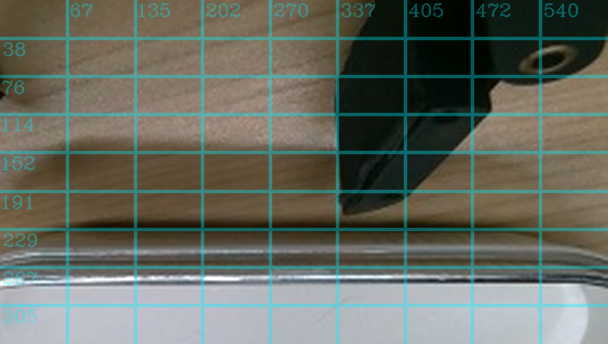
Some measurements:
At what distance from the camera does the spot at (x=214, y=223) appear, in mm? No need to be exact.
118
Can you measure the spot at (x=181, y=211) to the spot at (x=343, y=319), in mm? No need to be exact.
46
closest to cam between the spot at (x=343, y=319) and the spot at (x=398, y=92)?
spot at (x=398, y=92)
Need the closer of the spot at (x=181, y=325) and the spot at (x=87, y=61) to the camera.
spot at (x=87, y=61)
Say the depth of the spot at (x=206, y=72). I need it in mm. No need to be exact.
103
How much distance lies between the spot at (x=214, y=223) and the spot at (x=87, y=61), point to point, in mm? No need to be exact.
42
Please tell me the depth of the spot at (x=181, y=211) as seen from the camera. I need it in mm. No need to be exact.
115
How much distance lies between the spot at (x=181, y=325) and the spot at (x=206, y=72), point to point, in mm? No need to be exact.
60
